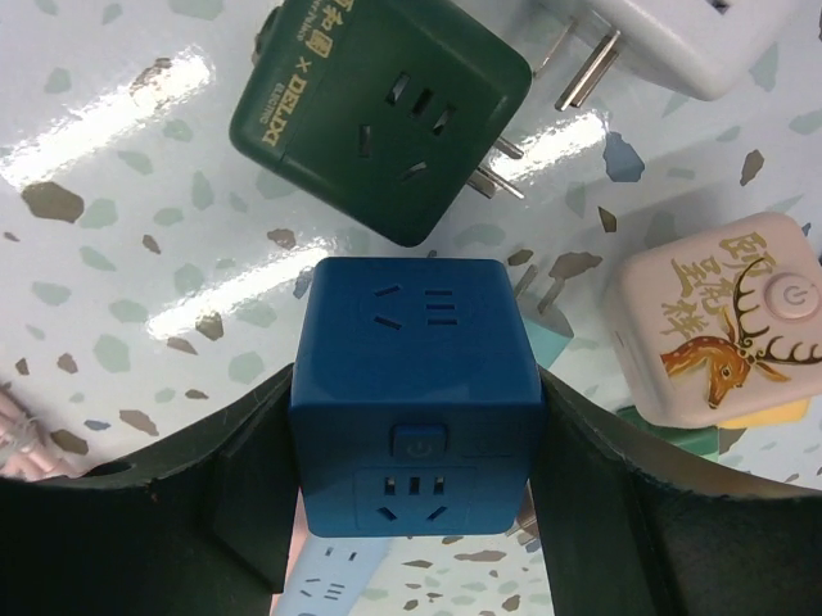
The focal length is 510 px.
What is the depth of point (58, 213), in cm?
18.8
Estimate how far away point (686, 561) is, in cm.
5.8
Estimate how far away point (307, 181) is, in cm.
12.7
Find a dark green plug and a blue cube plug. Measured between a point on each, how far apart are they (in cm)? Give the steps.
Dark green plug: pixel (378, 103), depth ~ 11.7 cm
Blue cube plug: pixel (418, 407), depth ~ 11.1 cm
Difference across the image ~ 7.0 cm
Depth difference = 11.7 - 11.1 = 0.6 cm
Total distance = sqrt(difference across the image**2 + depth difference**2) = sqrt(7.0**2 + 0.6**2) = 7.0 cm
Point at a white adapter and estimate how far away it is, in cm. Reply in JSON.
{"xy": [691, 48], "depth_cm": 11.3}
